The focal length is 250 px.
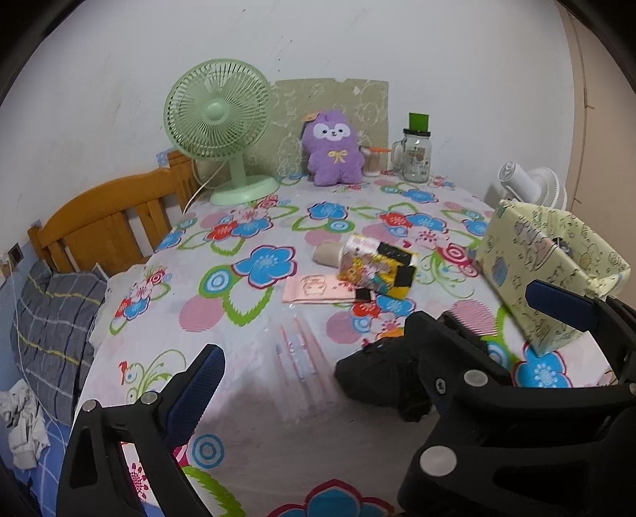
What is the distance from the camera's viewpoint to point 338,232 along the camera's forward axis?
36.4 centimetres

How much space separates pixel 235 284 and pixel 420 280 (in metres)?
0.216

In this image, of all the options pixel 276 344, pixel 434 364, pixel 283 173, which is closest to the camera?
pixel 434 364

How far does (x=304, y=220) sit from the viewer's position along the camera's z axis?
1.326ft

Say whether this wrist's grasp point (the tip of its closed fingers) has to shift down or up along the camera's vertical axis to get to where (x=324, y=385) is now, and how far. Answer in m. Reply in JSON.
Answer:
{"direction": "down", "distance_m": 0.048}

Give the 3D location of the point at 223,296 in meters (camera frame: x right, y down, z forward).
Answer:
(-0.110, 0.021, 0.262)

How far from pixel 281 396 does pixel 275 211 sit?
1.150 ft

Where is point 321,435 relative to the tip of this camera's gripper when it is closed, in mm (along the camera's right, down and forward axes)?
(1, 74, 14)

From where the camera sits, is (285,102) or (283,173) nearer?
(285,102)

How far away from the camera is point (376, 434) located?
0.466 feet

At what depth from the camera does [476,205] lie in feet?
1.495

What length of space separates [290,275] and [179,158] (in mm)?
522

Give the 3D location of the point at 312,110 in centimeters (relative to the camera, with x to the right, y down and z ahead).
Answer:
(-2.2, -45.0, 54.7)

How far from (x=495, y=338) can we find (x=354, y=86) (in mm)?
669

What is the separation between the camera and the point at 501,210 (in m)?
0.210

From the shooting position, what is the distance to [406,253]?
0.720 feet

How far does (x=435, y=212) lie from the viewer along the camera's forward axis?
418 millimetres

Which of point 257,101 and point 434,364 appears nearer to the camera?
point 434,364

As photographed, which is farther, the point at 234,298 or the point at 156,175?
the point at 156,175

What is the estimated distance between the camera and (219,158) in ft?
1.378

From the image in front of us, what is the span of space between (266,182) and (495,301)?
517 mm

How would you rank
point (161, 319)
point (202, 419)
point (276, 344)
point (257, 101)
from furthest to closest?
1. point (257, 101)
2. point (161, 319)
3. point (276, 344)
4. point (202, 419)

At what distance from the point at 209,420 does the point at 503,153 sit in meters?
1.098

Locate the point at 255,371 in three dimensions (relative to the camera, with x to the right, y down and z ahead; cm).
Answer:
(-5.4, 7.8, 18.9)

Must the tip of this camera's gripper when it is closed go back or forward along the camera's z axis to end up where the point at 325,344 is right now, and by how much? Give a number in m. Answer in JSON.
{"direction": "forward", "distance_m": 0.077}

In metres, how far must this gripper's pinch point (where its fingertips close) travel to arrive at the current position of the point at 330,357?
0.075

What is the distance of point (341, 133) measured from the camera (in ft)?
1.694
